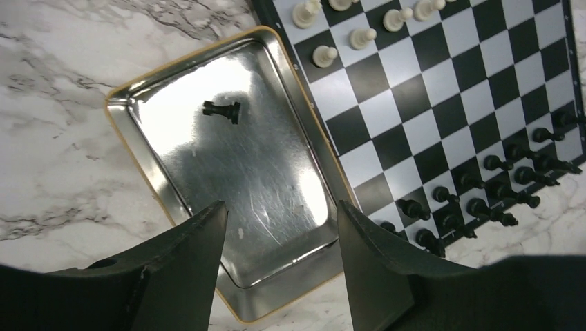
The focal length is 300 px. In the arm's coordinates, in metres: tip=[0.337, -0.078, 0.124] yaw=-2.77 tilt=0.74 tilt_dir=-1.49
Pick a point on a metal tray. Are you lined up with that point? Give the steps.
Metal tray: at (257, 163)
Spot straight below the gripper: (253, 171)
Gap right in the picture: about 0.003 m
Gap up in the picture: about 0.006 m
Picture right, in the arm's axes = (cos(yaw), sin(yaw)) = (cos(-2.77), sin(-2.77)) = (-0.932, -0.363)
Picture up, in the arm's axes = (-sin(yaw), cos(yaw)) = (0.363, -0.932)
Move = gap right * picture right + gap up * picture up = 0.003 * (-0.932, -0.363) + 0.006 * (0.363, -0.932) = (-0.001, -0.007) m
New position = tip + move = (0.337, -0.078) + (-0.001, -0.007) = (0.336, -0.085) m
Length of the move = sqrt((-0.001)^2 + (-0.007)^2) = 0.007 m
Lined up (within 0.02 m)? 0.007 < 0.02, so yes
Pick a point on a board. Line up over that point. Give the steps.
Board: at (428, 100)
Spot straight below the gripper: (253, 171)
Gap right in the picture: about 0.152 m
Gap up in the picture: about 0.060 m
Picture right, in the arm's axes = (cos(yaw), sin(yaw)) = (cos(-2.77), sin(-2.77)) = (-0.932, -0.363)
Picture up, in the arm's axes = (-sin(yaw), cos(yaw)) = (0.363, -0.932)
Move = gap right * picture right + gap up * picture up = 0.152 * (-0.932, -0.363) + 0.060 * (0.363, -0.932) = (-0.120, -0.111) m
New position = tip + move = (0.337, -0.078) + (-0.120, -0.111) = (0.217, -0.189) m
Length of the move = sqrt((-0.120)^2 + (-0.111)^2) = 0.163 m
Lined up already (within 0.02 m)? 0.163 >= 0.02, so no
